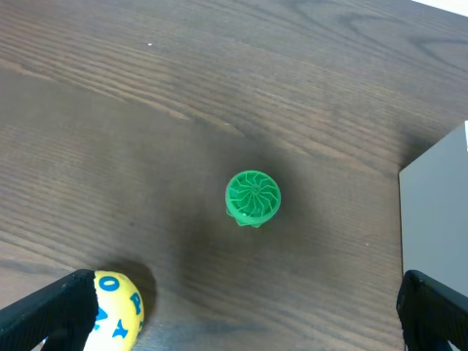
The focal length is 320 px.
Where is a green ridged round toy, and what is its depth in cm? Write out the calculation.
Position in the image: (251, 198)
Edge pixels: (232, 217), (272, 177)
Span in pixels = sqrt((272 - 232)**2 + (217 - 177)**2) = 57 px
Actual span ~ 5.4 cm
Depth = focal length * actual span / span in pixels = 320 * 5.4 / 57 = 30.3 cm
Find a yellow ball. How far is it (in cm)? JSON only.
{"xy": [119, 302], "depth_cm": 21.2}
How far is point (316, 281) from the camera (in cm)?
29.2
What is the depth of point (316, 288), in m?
0.289
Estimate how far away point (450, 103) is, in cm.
41.8
